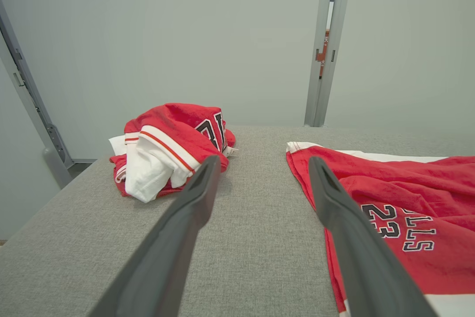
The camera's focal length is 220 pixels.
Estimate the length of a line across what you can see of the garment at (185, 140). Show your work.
Actual span ≈ 16.1 cm
Opposite edges: (114, 171), (225, 124)
Span in pixels = sqrt((225 - 114)^2 + (171 - 124)^2) = 121 px
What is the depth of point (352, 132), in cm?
45.4
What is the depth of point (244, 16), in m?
0.63
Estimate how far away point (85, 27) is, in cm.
63.8
